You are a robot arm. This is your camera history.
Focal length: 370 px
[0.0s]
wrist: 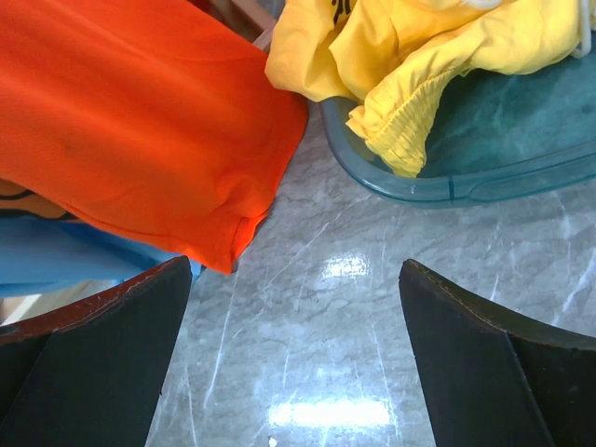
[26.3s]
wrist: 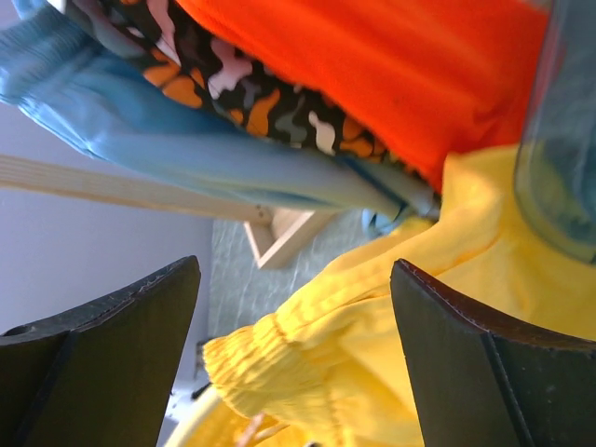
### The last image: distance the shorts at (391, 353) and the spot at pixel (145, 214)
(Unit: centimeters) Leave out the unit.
77.0

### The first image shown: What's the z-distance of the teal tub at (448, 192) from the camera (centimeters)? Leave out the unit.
23.4

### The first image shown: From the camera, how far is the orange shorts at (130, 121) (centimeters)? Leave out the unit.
24.6

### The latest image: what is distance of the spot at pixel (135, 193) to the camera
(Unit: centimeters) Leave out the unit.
55.1

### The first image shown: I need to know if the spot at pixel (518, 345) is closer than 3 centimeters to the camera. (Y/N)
N

